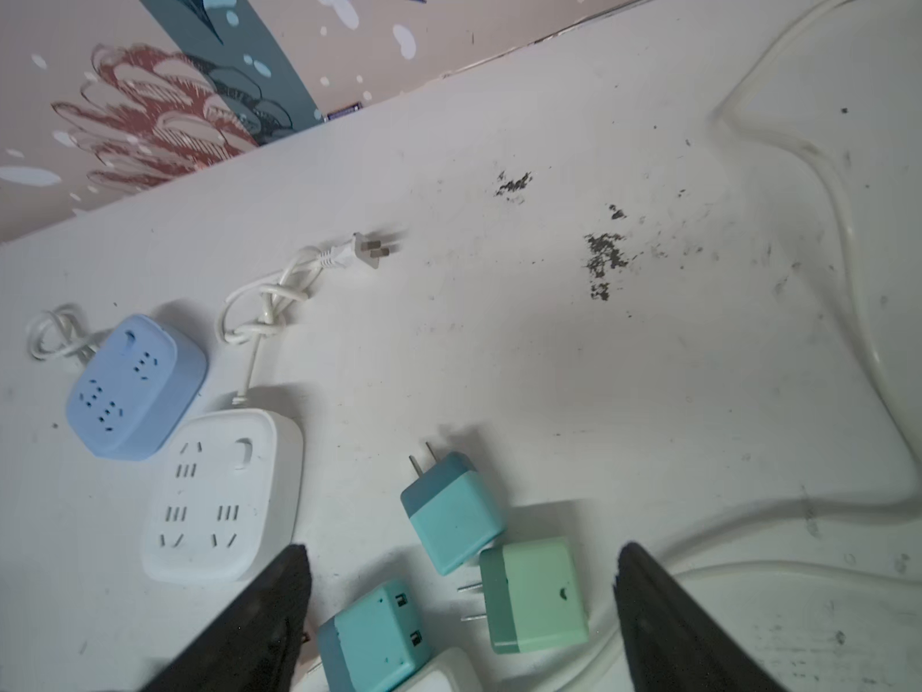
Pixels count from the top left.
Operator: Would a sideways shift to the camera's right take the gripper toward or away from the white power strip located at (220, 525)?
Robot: away from
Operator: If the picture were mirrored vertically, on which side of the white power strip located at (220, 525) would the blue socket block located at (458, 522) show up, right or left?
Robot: right
